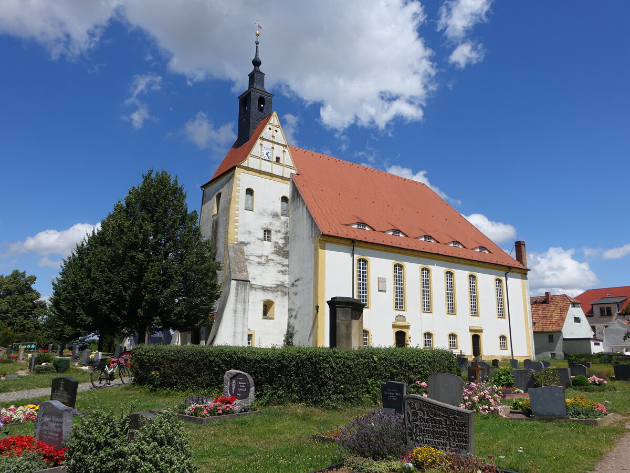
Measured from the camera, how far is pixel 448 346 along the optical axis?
30.7 meters

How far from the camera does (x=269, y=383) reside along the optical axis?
13.8 m

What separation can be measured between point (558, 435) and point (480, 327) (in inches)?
954

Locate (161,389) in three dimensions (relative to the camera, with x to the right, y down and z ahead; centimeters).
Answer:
(-557, 553, 1641)

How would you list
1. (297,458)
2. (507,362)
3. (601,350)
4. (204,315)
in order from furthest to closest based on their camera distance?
(601,350) → (507,362) → (204,315) → (297,458)

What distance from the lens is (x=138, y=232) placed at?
23.1 metres

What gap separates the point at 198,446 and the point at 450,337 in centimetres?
2515

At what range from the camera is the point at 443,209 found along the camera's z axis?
3850cm

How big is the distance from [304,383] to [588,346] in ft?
134

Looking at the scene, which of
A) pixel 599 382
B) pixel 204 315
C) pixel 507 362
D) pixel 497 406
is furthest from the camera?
pixel 507 362

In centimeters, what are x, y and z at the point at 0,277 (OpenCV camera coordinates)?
(-3704, 486, 5334)

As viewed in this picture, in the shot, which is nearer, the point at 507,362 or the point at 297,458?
the point at 297,458

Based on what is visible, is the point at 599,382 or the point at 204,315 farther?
the point at 204,315

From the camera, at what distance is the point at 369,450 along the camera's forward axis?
7367 mm

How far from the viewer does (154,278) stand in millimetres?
22531

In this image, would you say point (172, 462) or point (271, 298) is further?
point (271, 298)

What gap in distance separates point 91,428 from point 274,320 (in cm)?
2123

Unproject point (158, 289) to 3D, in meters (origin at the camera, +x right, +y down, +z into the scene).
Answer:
(-7.85, 2.65, 22.73)

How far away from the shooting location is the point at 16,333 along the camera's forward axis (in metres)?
44.8

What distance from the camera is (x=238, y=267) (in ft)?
86.5

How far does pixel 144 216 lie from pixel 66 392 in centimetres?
1457

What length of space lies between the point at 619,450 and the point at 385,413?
14.7 ft

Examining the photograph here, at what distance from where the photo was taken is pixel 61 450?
24.1ft
